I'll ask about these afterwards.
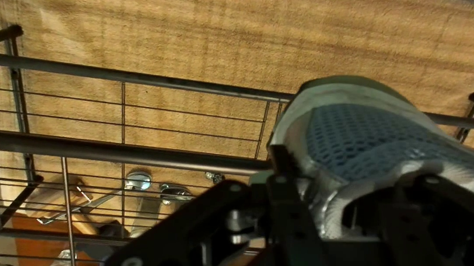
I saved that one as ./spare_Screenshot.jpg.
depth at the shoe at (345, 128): 144 mm
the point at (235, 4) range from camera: 493 mm
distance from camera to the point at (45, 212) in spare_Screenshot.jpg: 634 mm
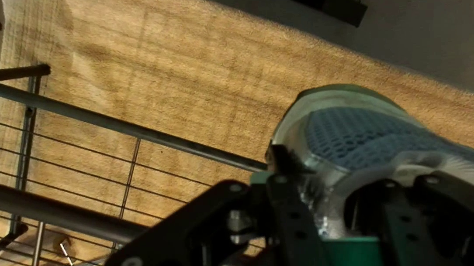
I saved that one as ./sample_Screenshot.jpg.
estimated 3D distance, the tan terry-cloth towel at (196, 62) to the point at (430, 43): 956 mm
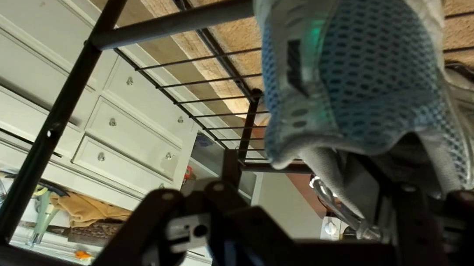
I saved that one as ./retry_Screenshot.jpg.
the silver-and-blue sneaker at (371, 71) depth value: 122 mm
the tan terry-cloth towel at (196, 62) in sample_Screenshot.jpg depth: 478 mm
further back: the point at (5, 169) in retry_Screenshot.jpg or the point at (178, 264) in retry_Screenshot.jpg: the point at (5, 169) in retry_Screenshot.jpg
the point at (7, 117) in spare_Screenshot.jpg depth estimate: 565 mm
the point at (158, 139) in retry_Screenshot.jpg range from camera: 1897 mm
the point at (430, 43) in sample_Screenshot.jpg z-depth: 1087 mm
